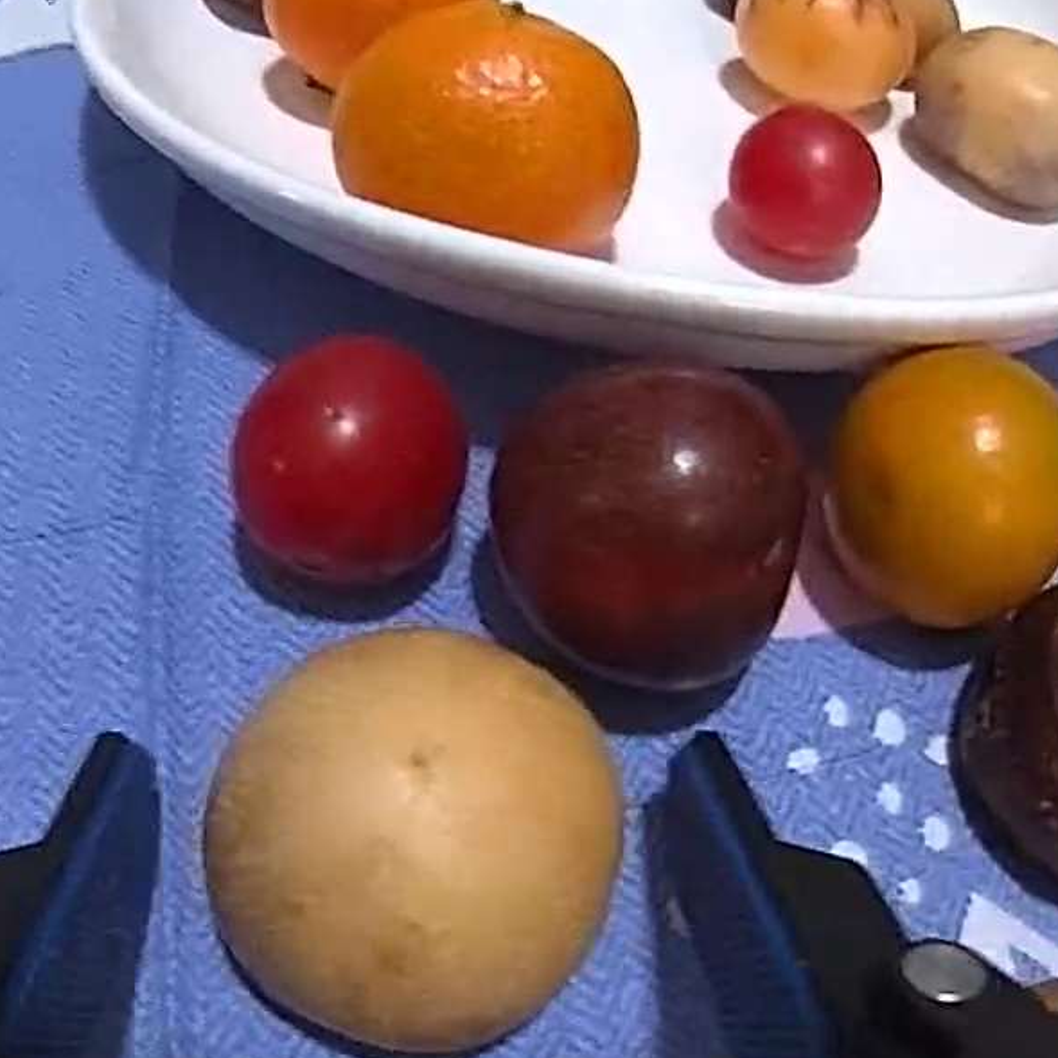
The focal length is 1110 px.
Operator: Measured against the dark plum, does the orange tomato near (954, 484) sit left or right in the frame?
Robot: right
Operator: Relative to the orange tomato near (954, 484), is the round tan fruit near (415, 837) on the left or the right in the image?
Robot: left
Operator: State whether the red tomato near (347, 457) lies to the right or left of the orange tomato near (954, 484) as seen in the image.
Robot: left
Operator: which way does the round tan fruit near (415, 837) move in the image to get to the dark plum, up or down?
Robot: up
